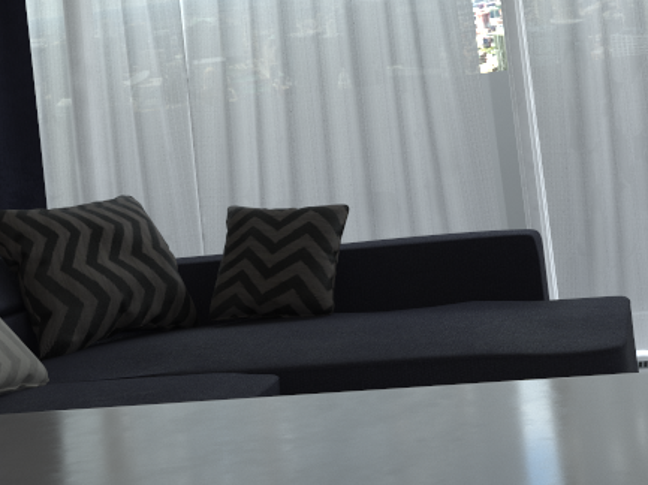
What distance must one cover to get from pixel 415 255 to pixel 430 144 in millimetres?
699

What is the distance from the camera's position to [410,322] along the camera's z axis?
146 inches

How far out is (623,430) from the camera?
1.51ft

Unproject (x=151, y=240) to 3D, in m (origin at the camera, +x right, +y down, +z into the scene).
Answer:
(-0.54, -0.01, 4.24)

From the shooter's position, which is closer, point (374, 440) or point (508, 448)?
point (508, 448)

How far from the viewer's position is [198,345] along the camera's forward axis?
3.71 meters

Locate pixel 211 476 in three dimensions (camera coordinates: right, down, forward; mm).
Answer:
(-37, 76, 463)

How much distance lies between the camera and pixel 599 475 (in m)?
0.41

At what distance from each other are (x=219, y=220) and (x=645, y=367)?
5.36 ft

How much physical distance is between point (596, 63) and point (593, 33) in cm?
11

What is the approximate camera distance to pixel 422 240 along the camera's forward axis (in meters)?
4.19

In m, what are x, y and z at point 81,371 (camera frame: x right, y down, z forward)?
(-0.64, 0.33, 3.65)

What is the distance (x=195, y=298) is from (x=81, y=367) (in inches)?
28.7

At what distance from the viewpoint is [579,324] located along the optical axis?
11.7ft

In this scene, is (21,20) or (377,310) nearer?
(377,310)

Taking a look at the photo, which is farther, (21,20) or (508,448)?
(21,20)

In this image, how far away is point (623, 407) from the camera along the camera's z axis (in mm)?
492

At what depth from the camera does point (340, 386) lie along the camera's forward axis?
134 inches

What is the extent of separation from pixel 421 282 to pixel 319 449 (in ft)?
12.2

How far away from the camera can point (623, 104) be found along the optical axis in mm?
4588

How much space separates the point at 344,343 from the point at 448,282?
72 centimetres

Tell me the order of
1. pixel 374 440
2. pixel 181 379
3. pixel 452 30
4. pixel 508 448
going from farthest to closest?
pixel 452 30, pixel 181 379, pixel 374 440, pixel 508 448

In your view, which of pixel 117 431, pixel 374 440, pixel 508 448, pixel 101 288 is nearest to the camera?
pixel 508 448
